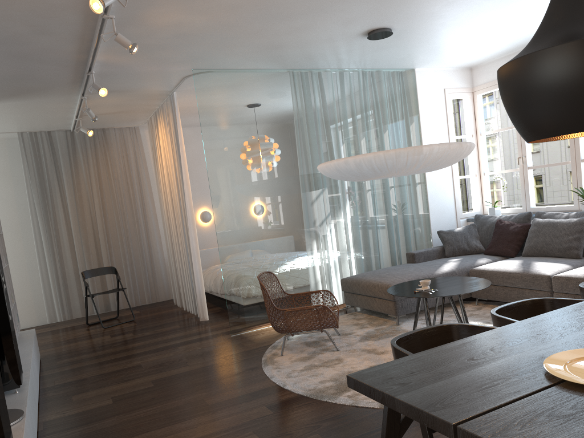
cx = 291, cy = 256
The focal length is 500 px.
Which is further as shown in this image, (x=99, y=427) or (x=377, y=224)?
(x=377, y=224)

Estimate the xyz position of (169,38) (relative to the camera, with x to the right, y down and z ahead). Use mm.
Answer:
(-1011, -1797, 4149)

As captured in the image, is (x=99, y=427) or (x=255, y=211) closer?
(x=99, y=427)

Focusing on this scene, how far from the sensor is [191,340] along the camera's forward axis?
5.43m

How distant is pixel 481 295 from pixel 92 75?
4347 mm

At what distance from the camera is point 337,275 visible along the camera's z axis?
5.95 metres

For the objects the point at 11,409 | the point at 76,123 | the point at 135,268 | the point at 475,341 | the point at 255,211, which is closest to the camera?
the point at 475,341

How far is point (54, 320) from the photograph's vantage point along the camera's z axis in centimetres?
734

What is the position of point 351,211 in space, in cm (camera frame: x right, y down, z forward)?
(71, -54, 600)

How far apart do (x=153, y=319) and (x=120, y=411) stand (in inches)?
132

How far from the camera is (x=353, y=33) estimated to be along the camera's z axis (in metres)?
4.64

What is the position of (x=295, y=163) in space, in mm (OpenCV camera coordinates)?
(42, -1041, 5647)

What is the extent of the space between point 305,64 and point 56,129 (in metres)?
3.92

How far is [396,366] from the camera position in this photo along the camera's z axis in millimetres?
1856

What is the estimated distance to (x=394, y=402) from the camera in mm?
1592

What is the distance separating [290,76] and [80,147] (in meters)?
3.57

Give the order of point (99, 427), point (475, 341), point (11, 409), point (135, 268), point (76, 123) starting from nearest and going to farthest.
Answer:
point (475, 341), point (11, 409), point (99, 427), point (76, 123), point (135, 268)

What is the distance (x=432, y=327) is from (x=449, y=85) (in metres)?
5.14

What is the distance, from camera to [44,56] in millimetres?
4185

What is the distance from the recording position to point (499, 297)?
497 centimetres

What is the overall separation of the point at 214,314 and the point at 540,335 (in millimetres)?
5103

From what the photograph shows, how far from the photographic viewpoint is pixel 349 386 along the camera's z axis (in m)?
1.83
